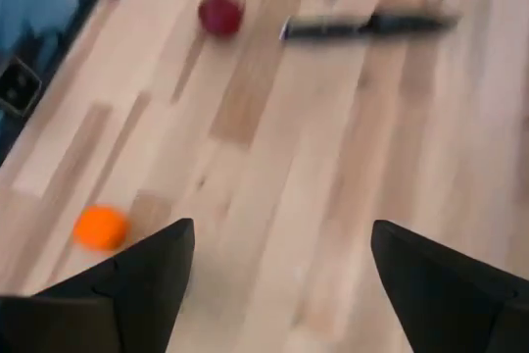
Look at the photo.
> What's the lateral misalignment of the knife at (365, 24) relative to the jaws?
right 11.5 cm
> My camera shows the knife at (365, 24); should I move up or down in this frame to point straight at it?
up
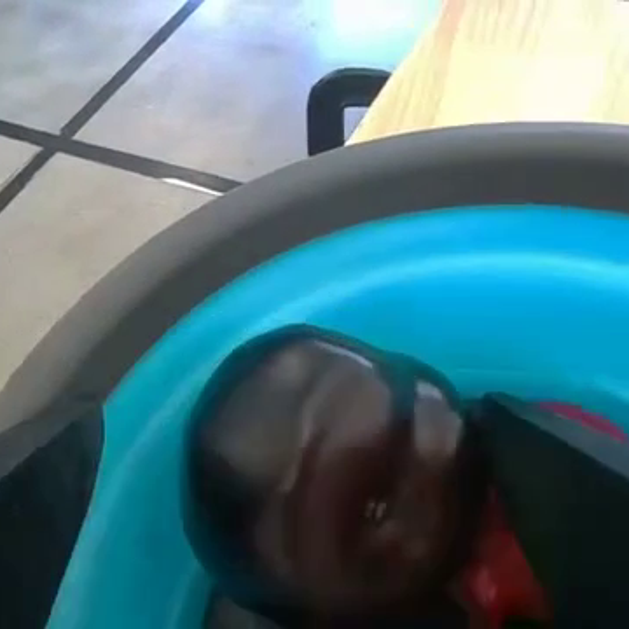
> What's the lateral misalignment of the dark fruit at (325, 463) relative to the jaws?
right 0.3 cm
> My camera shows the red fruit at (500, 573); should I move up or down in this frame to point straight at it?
down
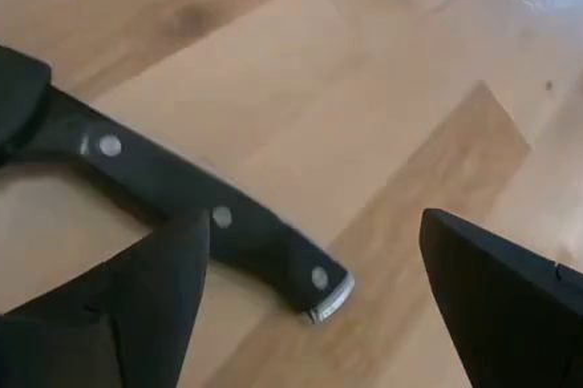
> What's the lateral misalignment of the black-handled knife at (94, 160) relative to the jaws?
left 6.1 cm
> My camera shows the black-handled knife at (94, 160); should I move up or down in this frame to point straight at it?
up
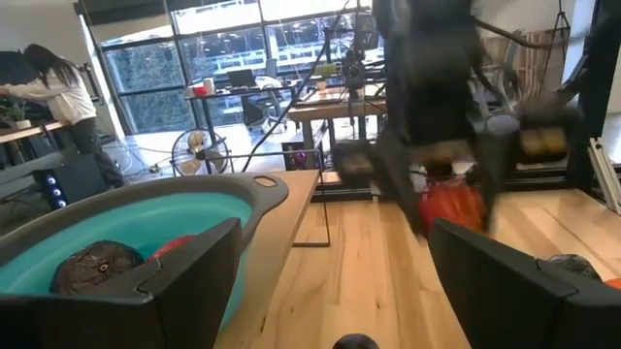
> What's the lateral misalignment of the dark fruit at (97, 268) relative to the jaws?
left 17.4 cm
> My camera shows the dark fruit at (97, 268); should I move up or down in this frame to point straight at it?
down
